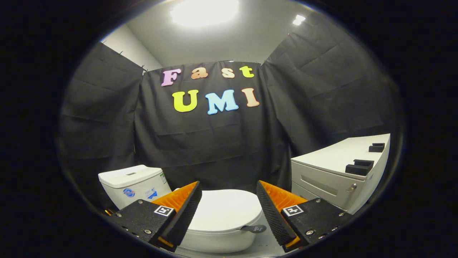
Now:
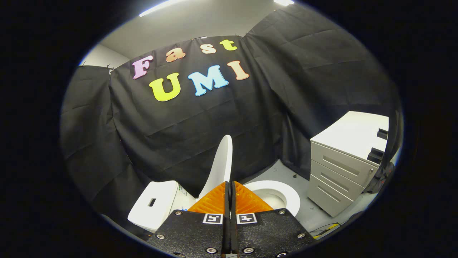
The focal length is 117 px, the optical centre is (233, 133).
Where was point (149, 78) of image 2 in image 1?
[173, 89]
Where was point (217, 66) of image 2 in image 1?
[232, 91]
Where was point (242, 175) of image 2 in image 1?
hidden
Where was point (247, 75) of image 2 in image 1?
[257, 103]
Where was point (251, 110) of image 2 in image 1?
[254, 136]
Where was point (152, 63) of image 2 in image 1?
[179, 76]
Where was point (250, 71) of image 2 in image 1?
[261, 99]
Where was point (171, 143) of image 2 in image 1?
[174, 148]
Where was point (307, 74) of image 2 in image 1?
[310, 103]
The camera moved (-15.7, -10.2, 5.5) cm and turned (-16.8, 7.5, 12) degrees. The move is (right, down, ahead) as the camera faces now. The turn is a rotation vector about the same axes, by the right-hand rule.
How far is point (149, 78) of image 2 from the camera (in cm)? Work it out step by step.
Same point in image 1: (173, 89)
Lens distortion: too large to triangulate
Depth by eye ~ 85.9 cm
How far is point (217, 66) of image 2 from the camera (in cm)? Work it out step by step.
Same point in image 1: (232, 91)
Lens distortion: too large to triangulate
Depth by eye ~ 109.3 cm
